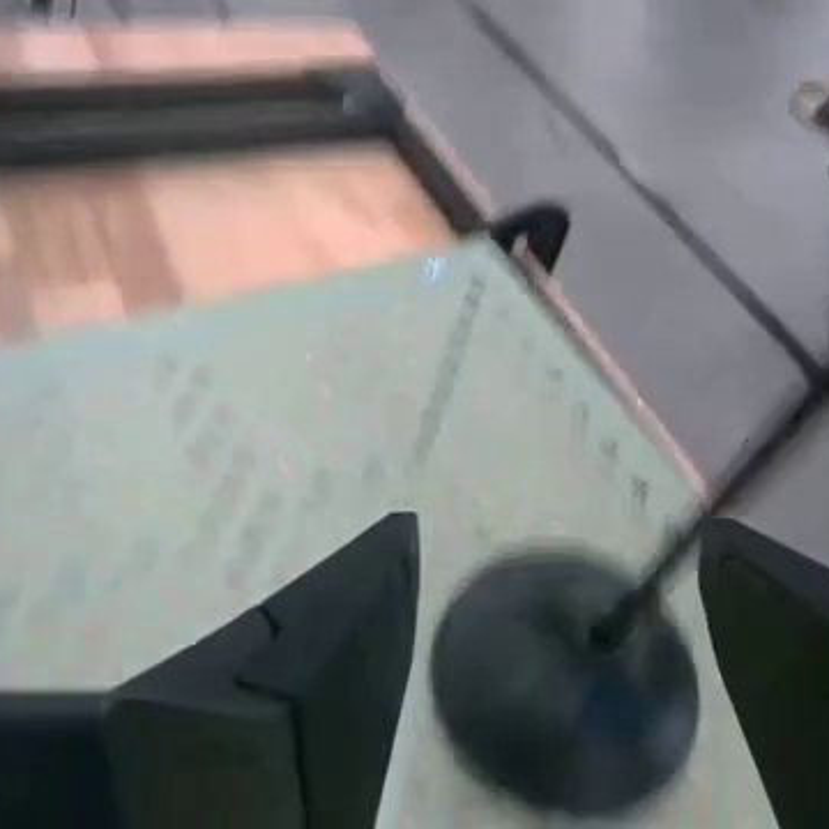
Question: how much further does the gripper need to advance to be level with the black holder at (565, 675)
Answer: 0.047 metres.

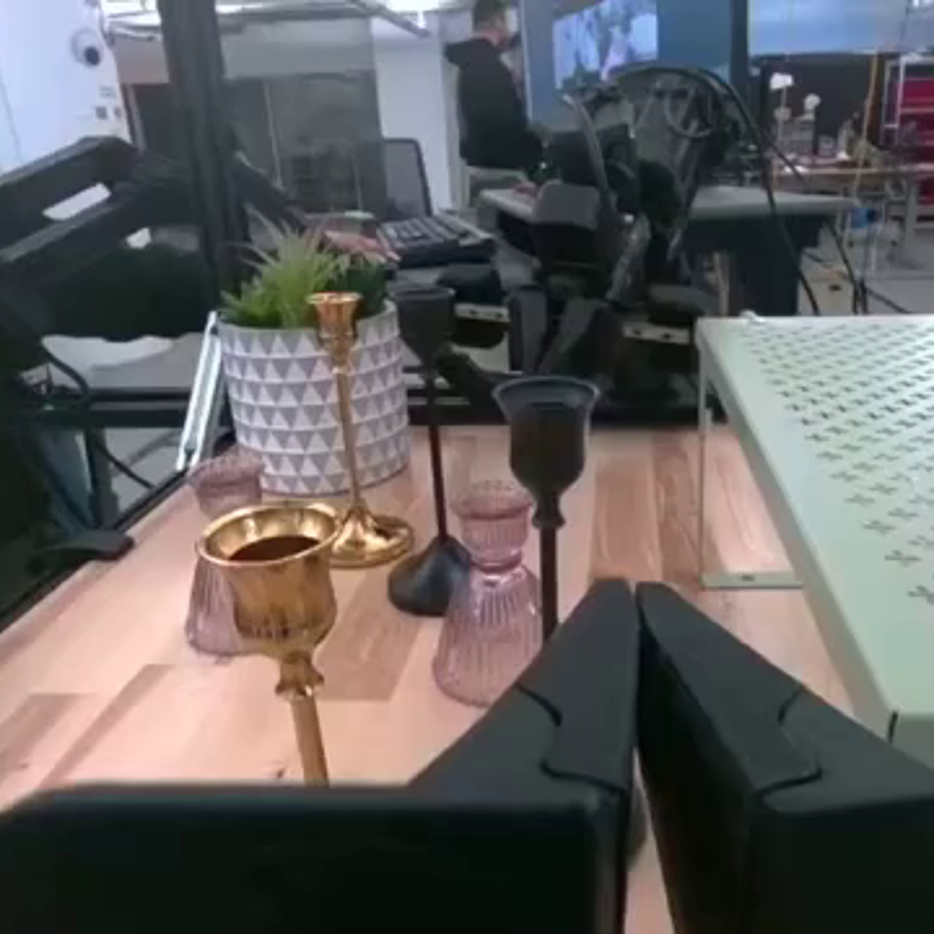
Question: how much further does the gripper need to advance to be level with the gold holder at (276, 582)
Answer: 0.076 metres.

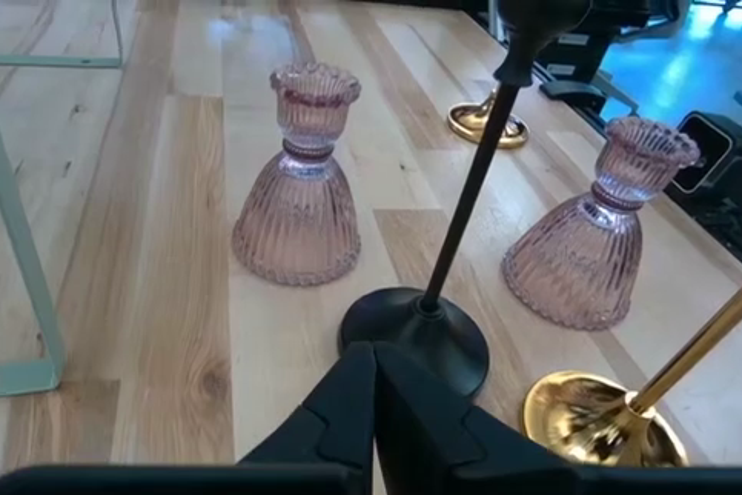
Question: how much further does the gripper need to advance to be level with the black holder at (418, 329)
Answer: 0.105 metres.

